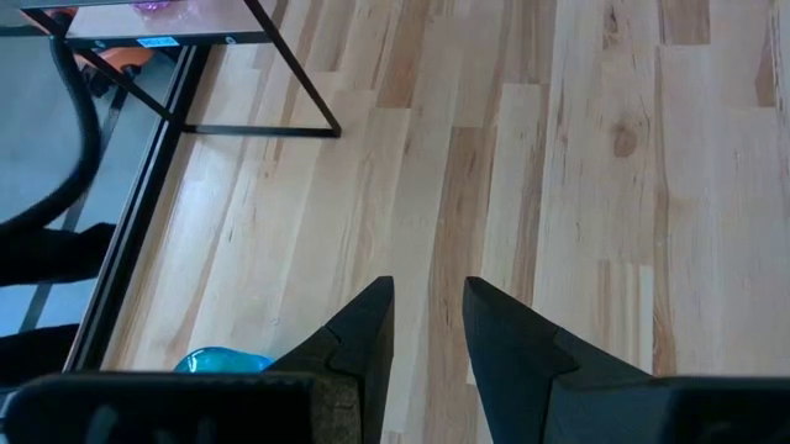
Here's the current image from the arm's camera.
Is the gripper going to be short of the small teal vase even after moving 12 inches in the direction it points?
Answer: No
Should the TCP slide left or right to align with the small teal vase?
Answer: left
Vertical offset of the small teal vase w.r.t. gripper axis, gripper frame. Give it in inches. Number only. Count down as positive.
Answer: 5.3
